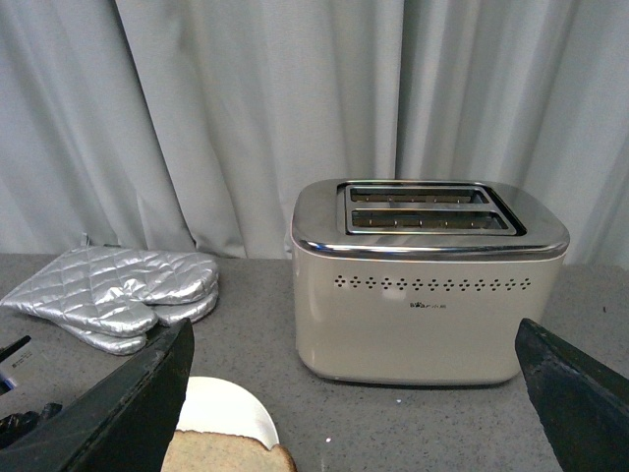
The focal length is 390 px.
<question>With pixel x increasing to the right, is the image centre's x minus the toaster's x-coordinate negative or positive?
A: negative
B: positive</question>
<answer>A</answer>
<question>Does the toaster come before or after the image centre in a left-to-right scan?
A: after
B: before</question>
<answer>A</answer>
